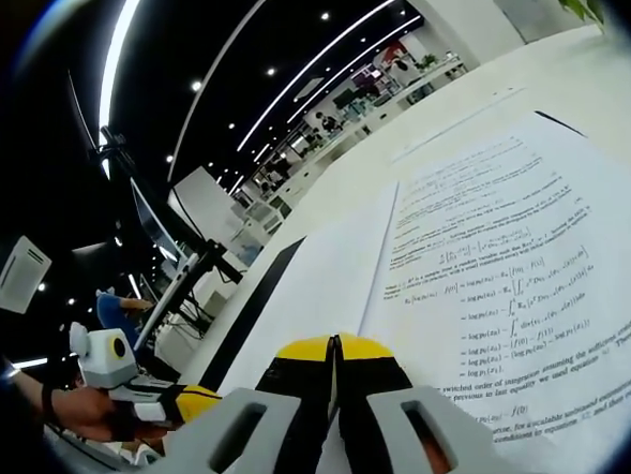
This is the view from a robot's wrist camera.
**How far away from the viewer does the surface at <499, 316> sit (mm)?**
64

**How far away from the viewer does the surface at <161, 305> sit (mm)?**
383

**How far away from the viewer does the surface at <432, 301> sit (mm)?**
101

**How far away from the viewer does the surface at <366, 305> sit (mm)?**
140

